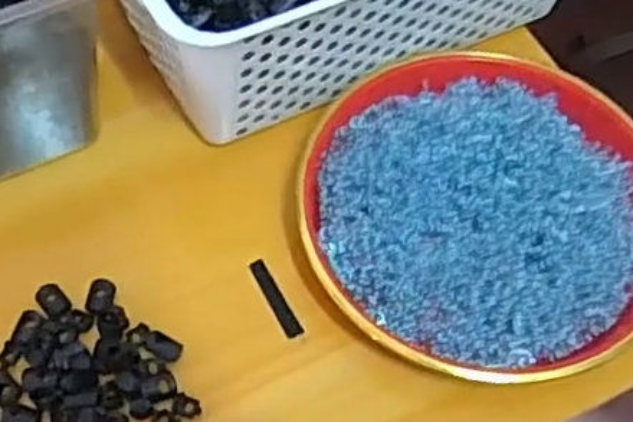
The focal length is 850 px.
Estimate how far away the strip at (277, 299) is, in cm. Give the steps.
Edge pixels: (252, 262), (298, 338)
Actual span ≈ 5.1 cm
Apparent span = √((298 - 252)² + (338 - 262)²) = 89 px
Distance = focal length · actual span / apparent span = 850 · 5.1 / 89 = 48.7 cm
